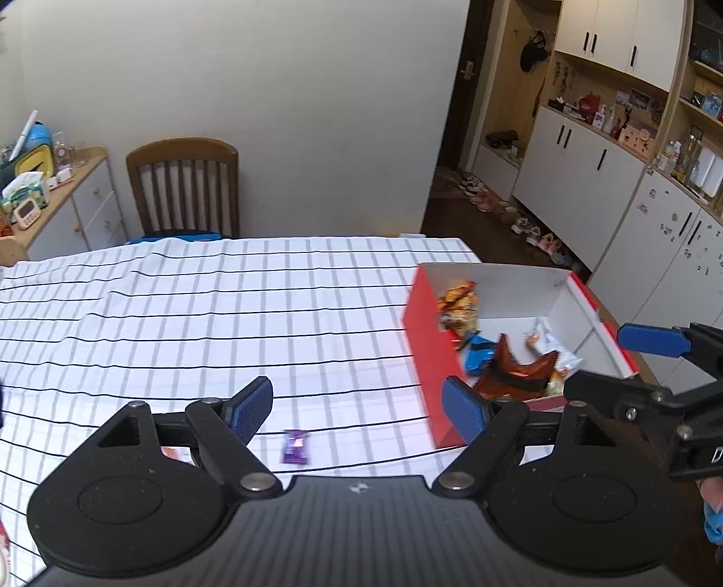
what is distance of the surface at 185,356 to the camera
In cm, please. It's 36.8 cm away.
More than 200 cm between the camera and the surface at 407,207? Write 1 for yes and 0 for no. 0
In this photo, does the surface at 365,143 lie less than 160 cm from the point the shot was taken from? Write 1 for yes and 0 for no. 1
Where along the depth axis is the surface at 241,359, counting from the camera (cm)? That's 37.8 cm.
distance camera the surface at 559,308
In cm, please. The surface at 559,308 sits about 45.7 cm away.
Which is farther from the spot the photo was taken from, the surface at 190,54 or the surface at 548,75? The surface at 548,75, I'd say.
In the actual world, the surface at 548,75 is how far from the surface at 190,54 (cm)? 209.3 cm or so.
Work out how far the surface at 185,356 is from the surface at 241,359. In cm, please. They're about 7.1 cm apart.
